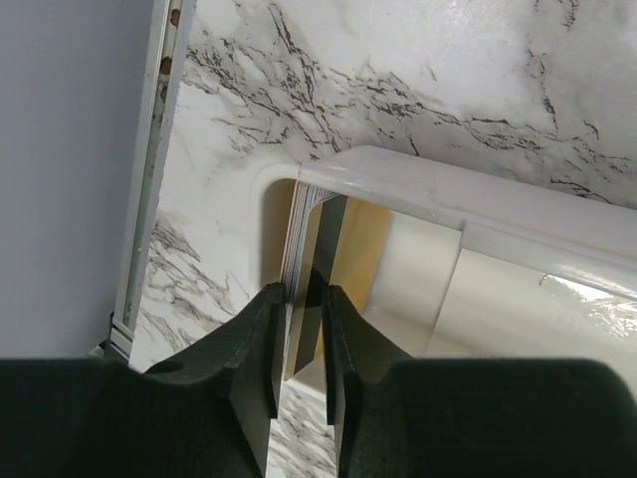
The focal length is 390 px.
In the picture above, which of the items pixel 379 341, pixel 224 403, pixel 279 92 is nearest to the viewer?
pixel 224 403

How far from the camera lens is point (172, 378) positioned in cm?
6.4

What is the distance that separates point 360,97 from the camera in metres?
0.16

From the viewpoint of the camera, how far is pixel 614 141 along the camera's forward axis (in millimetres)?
131

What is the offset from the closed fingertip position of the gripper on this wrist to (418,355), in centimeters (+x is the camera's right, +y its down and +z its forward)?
(5.3, 3.4, 3.6)

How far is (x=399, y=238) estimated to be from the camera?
18.1 centimetres

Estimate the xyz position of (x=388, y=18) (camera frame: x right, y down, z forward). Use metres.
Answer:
(0.025, -0.084, 0.145)

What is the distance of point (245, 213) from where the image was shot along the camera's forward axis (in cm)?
21.8

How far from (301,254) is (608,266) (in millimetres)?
85

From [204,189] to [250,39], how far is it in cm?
8.7

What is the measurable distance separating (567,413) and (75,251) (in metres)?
0.34

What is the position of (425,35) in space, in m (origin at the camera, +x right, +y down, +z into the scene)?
(0.038, -0.076, 0.142)

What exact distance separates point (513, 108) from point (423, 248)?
6.8 centimetres

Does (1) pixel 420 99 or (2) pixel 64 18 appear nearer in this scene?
(1) pixel 420 99

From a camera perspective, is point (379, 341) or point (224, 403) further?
point (379, 341)

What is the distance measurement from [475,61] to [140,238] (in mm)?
263

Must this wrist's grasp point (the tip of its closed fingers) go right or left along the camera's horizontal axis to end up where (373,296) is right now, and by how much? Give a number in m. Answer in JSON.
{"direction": "right", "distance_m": 0.033}

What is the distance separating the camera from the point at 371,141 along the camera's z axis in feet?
0.55

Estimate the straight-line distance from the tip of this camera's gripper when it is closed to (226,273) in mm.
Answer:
112

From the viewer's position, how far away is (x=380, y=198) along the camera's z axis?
11.0cm

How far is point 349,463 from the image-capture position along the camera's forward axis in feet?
0.23

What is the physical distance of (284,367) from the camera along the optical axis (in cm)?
14.8

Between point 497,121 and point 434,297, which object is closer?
point 497,121

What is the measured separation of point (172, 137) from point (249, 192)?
55 mm

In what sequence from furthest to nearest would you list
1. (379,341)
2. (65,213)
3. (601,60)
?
(65,213), (601,60), (379,341)

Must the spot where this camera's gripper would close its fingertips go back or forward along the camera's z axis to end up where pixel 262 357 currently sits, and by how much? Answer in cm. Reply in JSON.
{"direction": "back", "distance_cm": 5.0}

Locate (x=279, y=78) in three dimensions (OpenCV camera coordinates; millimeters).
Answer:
(-19, -74, 174)
